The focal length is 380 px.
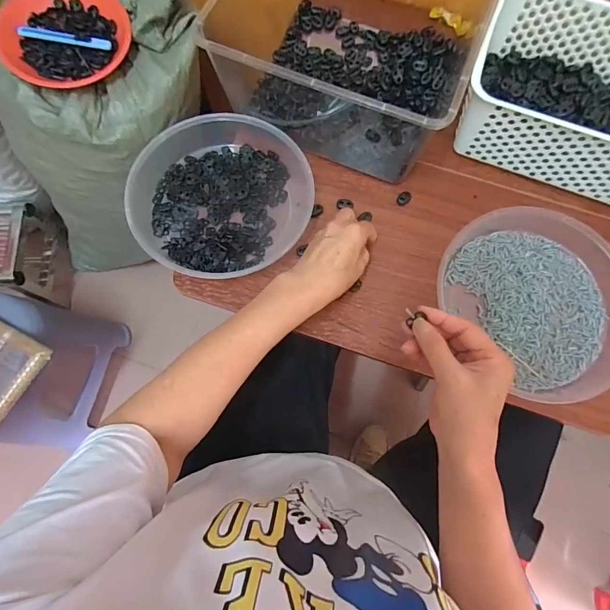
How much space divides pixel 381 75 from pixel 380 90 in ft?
0.13

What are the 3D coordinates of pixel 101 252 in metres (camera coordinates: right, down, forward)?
(-0.508, -0.131, 0.961)

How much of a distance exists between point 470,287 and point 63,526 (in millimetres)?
457

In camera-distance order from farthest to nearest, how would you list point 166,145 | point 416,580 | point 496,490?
point 166,145 → point 496,490 → point 416,580

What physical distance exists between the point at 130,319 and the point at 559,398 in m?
0.98

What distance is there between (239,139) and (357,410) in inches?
28.49

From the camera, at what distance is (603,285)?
47.0 centimetres

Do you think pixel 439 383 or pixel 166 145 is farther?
pixel 166 145

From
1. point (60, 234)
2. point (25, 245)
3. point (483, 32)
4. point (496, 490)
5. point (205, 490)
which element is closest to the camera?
point (496, 490)

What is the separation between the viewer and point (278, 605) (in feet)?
0.68

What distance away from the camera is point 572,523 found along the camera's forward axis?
929mm

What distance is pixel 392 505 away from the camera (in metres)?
0.39

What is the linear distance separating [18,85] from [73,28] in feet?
0.42

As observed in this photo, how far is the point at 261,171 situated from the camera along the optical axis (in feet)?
1.70

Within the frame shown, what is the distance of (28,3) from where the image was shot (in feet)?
2.03

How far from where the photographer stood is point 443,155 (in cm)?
53.7

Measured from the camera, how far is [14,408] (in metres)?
0.70

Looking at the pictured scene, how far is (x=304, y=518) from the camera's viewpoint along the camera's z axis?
29.3 centimetres

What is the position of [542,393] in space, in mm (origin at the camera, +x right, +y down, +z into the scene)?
(279, 104, 442)

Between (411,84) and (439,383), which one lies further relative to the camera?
(411,84)

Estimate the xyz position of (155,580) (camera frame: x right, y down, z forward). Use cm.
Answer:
(-8.2, 15.2, 21.1)

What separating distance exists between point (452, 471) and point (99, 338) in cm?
81.2

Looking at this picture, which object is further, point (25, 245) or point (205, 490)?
point (25, 245)
